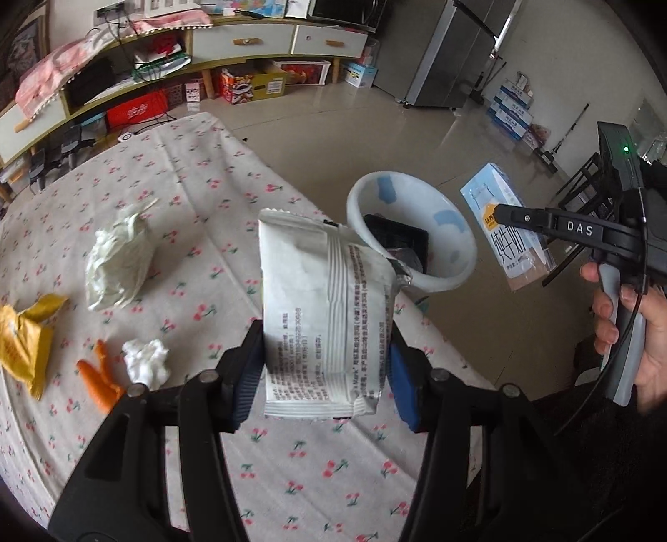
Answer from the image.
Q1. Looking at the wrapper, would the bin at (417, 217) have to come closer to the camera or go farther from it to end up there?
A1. closer

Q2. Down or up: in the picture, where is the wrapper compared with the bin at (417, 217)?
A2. down

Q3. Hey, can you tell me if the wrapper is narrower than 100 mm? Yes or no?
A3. yes

